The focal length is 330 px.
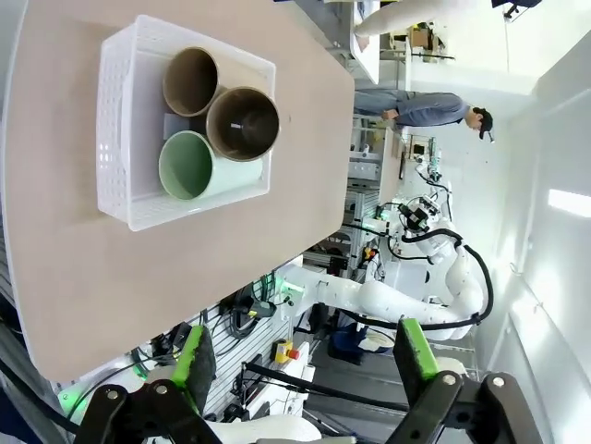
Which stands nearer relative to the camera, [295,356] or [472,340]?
[295,356]

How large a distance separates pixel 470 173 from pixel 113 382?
4713 millimetres

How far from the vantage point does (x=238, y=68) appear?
40.2cm

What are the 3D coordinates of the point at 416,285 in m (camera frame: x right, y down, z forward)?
(1.108, 0.533, 2.881)

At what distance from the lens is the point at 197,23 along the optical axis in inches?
15.92

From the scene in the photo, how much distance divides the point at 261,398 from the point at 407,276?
2.19m

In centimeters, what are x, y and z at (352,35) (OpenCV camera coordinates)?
(23.1, -76.9, 118.8)

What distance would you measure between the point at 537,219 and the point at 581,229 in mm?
924

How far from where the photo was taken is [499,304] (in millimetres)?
3566

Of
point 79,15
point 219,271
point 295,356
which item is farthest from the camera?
point 295,356

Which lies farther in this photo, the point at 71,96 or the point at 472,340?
the point at 472,340

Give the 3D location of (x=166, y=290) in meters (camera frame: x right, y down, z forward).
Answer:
(-0.186, 0.093, 0.456)

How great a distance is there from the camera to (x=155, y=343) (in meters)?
0.60

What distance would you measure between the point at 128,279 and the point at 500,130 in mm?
4860

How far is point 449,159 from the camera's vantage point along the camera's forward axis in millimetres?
4269

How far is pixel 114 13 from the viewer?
280 millimetres

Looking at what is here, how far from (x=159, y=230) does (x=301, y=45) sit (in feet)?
1.80

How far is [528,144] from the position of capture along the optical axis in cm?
328.9

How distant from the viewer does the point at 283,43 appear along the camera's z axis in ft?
2.10

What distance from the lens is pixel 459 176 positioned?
4.25 m

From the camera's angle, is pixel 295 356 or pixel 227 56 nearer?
pixel 227 56

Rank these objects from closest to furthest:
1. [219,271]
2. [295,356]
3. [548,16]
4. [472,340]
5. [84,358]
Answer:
1. [84,358]
2. [219,271]
3. [295,356]
4. [548,16]
5. [472,340]

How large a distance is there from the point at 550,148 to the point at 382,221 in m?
2.02
